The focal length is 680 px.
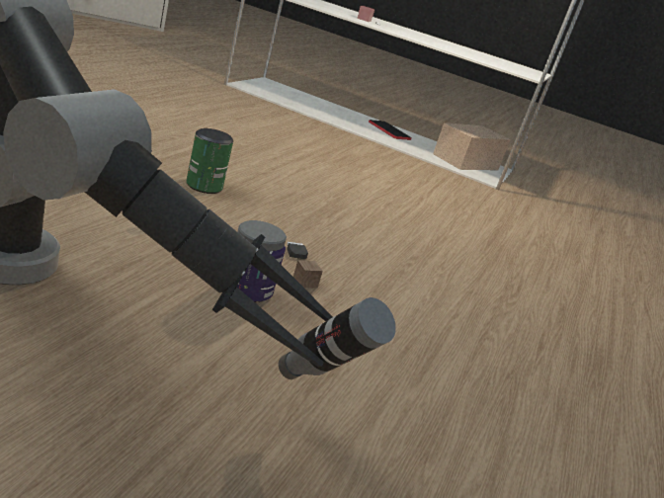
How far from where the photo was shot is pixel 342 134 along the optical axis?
1970 mm

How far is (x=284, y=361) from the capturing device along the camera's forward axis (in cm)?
76.1

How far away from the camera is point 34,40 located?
27.51 inches

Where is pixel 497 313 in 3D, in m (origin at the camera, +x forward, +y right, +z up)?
(1.192, 0.287, -0.112)

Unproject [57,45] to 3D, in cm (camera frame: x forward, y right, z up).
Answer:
(70.9, -29.1, 21.5)

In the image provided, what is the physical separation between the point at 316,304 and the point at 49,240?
426 millimetres

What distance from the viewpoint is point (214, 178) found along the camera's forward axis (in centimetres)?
130.0

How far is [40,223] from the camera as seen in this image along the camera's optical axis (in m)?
0.883

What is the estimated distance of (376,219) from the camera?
143.7 centimetres

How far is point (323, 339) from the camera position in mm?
697

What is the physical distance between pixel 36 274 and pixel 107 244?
16.4 centimetres

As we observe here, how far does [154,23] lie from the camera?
8.465 ft

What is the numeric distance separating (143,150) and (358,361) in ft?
1.448

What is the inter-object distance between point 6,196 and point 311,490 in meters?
0.498

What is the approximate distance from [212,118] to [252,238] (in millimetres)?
907

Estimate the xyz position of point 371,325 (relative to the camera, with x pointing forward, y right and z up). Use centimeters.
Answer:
(66.4, 3.8, -7.5)

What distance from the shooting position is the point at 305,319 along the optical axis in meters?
0.996
